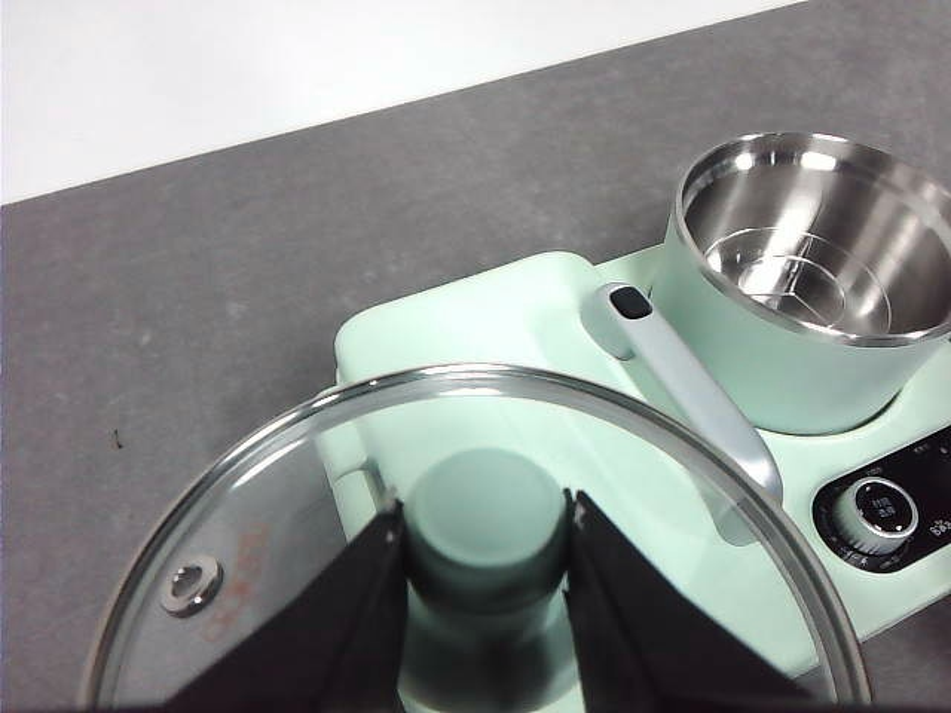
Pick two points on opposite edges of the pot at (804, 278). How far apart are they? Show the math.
True span ~ 17.4 cm
Opposite edges: (800, 134), (800, 432)
Apparent span = 432 - 134 = 298 px
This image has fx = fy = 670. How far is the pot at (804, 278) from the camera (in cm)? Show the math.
Distance = focal length * true span / apparent span = 670 * 17.4 / 298 = 39.1 cm
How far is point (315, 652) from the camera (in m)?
0.075
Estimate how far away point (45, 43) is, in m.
0.495
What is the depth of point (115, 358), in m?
0.476
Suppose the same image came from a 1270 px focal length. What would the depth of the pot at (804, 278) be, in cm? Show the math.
Distance = focal length * true span / apparent span = 1270 * 17.4 / 298 = 74.2 cm
